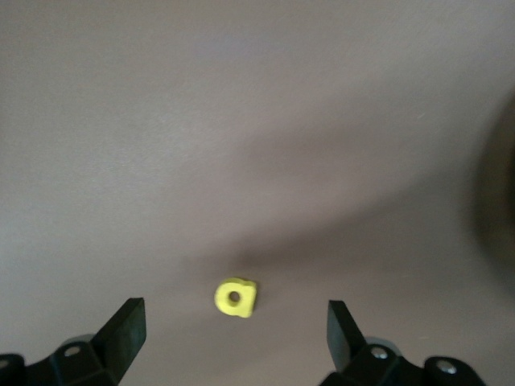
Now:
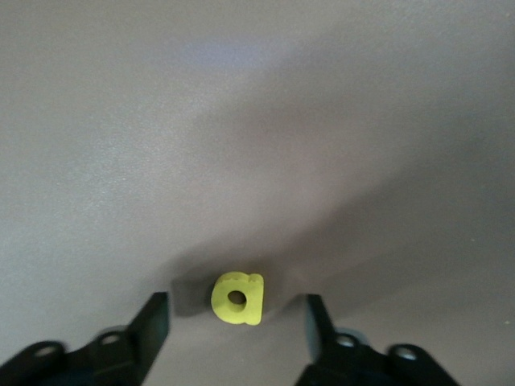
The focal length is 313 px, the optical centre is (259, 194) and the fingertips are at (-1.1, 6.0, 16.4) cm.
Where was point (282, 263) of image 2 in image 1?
[276, 267]
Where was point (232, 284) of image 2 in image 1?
[232, 286]
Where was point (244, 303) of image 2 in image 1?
[239, 300]
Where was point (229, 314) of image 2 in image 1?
[227, 308]
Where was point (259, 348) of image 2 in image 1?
[246, 335]
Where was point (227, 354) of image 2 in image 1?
[221, 337]
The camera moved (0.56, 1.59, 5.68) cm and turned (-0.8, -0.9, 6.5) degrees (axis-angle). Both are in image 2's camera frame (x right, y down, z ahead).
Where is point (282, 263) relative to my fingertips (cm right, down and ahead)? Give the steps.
Match in image 1: (276, 267)
Lens distortion: small
Without the rotation = (276, 267) rotated by (0.8, 0.9, -6.5) degrees = (289, 260)
Parallax in x = 289 - 282 = 7 px, too small to triangulate
Estimated depth ≈ 15.2 cm
Right of the camera = (x - centre x) × depth / focal length = (282 - 259) × 15.2 / 313 = 1.1 cm
Down from the camera = (y - centre y) × depth / focal length = (263 - 194) × 15.2 / 313 = 3.4 cm
From the fingertips = (right, down, depth) - fingertips = (1.1, 3.4, 15.2) - (-1.1, 6.0, 16.4) = (2.2, -2.6, -1.2) cm
Between the fingers? no
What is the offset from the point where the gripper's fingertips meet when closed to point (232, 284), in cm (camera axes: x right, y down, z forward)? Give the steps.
Match in image 1: (232, 286)
Lens distortion: small, but the point shifts too little to triangulate reliably
Estimated depth ≈ 14.9 cm
Right of the camera = (x - centre x) × depth / focal length = (232 - 259) × 14.9 / 313 = -1.3 cm
Down from the camera = (y - centre y) × depth / focal length = (284 - 194) × 14.9 / 313 = 4.3 cm
From the fingertips = (right, down, depth) - fingertips = (-1.3, 4.3, 14.9) - (-1.1, 6.0, 16.4) = (-0.2, -1.7, -1.5) cm
Between the fingers? no
